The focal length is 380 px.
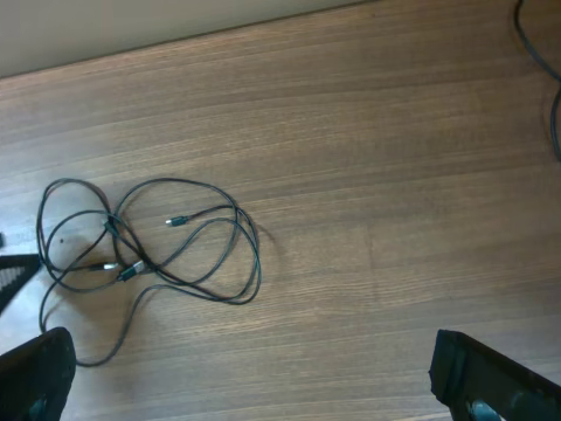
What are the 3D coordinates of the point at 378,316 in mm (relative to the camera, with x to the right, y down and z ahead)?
(111, 121, 440)

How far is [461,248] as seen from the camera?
451 mm

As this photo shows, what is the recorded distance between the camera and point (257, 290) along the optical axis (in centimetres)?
44.4

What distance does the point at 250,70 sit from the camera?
492mm

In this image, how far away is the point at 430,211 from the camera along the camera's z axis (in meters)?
0.459

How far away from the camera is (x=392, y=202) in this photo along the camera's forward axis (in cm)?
46.1

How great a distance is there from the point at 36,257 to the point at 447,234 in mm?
439

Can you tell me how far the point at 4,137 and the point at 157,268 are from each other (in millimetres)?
278

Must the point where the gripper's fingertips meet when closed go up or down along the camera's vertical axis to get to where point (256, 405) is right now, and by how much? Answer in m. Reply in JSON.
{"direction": "down", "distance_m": 0.184}

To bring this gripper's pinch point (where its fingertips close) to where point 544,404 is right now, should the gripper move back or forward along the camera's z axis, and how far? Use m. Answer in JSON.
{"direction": "back", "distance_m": 0.030}

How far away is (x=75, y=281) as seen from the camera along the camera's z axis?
1.474 feet

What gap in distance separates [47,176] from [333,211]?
1.208 ft

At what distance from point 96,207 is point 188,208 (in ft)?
0.389

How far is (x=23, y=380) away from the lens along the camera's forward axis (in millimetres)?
72

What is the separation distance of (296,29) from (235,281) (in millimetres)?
335

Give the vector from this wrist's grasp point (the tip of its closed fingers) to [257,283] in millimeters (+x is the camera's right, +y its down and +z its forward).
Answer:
(-22, 51, 352)

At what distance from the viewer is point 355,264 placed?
449mm

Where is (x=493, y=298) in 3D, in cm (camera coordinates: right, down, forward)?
(24.2, 10.0, 44.2)

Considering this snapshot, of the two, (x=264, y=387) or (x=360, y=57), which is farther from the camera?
(x=360, y=57)

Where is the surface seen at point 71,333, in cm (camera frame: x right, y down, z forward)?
(-25.0, 14.8, 43.8)

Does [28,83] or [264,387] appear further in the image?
[28,83]

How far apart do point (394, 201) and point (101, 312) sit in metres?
0.376

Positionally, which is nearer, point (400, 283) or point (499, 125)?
point (400, 283)

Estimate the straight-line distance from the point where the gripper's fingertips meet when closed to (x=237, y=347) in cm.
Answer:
36.5

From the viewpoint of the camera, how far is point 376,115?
480 millimetres
